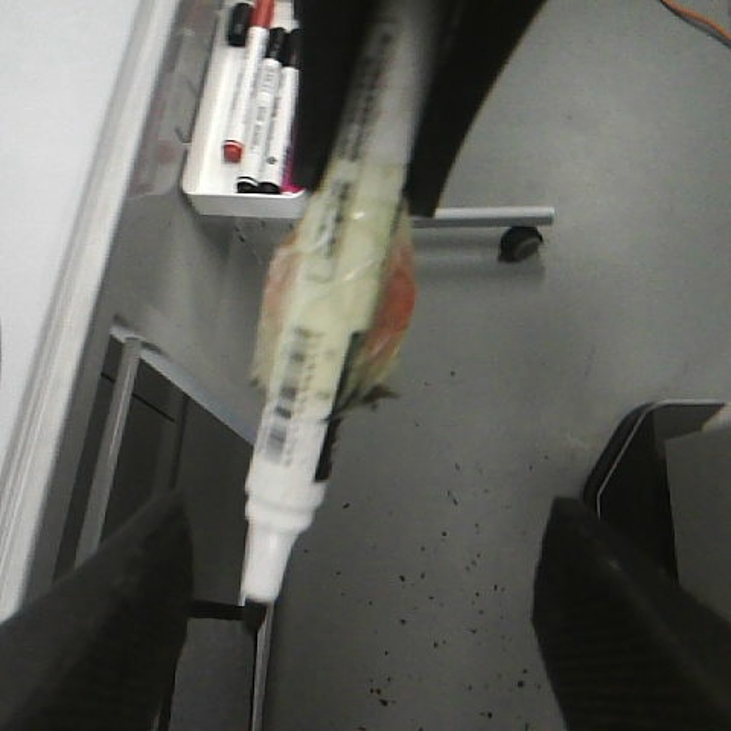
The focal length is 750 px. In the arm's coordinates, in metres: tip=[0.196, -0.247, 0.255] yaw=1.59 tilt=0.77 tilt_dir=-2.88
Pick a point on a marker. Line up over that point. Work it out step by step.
Marker: at (232, 143)
Spot straight below the gripper: (505, 632)
Gap right in the image ≈ -0.155 m
Gap up in the image ≈ 0.299 m
Image right, in the arm's axes = (cos(yaw), sin(yaw)) = (cos(1.59), sin(1.59)) = (-0.019, 1.000)
Image up, in the arm's axes = (-sin(yaw), cos(yaw)) = (-1.000, -0.019)
Move = gap right × image right + gap up × image up = -0.155 × (-0.019, 1.000) + 0.299 × (-1.000, -0.019) = (-0.296, -0.161) m
Goal = tip + move = (0.196, -0.247) + (-0.296, -0.161) = (-0.100, -0.408) m
Distance to move = √((-0.296)² + (-0.161)²) = 0.337 m
Lined up before moving (within 0.02 m)? 0.337 ≥ 0.02, so no
